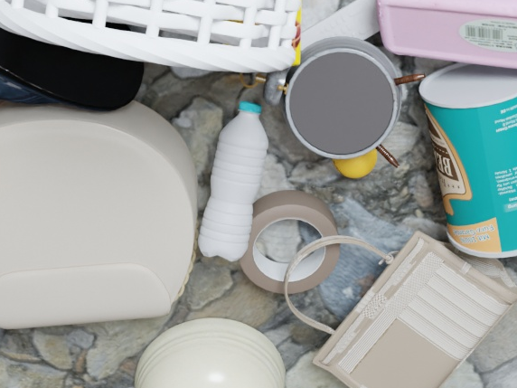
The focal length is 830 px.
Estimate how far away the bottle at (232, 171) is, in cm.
72.3
